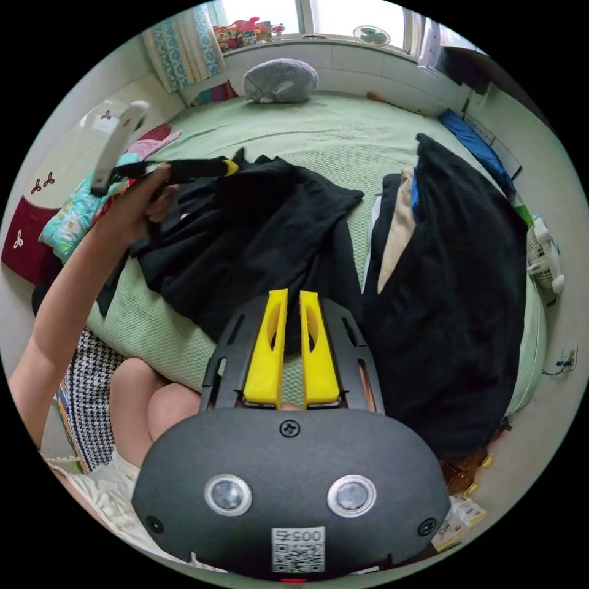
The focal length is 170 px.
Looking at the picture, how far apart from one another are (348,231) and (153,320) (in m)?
0.438

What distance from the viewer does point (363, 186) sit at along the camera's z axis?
12.88 inches

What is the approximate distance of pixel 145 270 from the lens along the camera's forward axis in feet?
0.989

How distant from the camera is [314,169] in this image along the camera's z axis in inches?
14.07

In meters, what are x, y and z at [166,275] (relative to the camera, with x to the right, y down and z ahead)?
(-0.273, -0.045, 0.299)

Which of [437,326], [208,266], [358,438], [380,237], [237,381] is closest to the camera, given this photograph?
[358,438]

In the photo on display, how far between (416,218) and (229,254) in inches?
11.76

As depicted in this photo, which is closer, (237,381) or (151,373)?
(237,381)

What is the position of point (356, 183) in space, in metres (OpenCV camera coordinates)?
(0.140, -0.261, 0.332)

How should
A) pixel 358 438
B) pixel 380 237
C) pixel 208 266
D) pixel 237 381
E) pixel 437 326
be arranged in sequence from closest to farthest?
pixel 358 438, pixel 237 381, pixel 437 326, pixel 380 237, pixel 208 266

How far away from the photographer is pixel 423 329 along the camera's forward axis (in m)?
0.096

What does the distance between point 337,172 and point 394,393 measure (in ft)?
1.475

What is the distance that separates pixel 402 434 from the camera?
1.57 inches

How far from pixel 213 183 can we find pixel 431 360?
1.737 feet

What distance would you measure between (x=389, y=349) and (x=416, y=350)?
0.065 ft

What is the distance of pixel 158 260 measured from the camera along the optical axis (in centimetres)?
29.5

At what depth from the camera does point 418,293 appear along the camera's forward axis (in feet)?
0.328

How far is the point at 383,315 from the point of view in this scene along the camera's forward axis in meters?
0.115

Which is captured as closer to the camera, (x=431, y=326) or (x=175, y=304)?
(x=431, y=326)

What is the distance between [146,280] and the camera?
29.7cm

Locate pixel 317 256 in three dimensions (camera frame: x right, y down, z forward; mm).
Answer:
(36, -69, 282)

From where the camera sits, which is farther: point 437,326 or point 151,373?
point 151,373

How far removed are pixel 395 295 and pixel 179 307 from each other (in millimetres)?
335
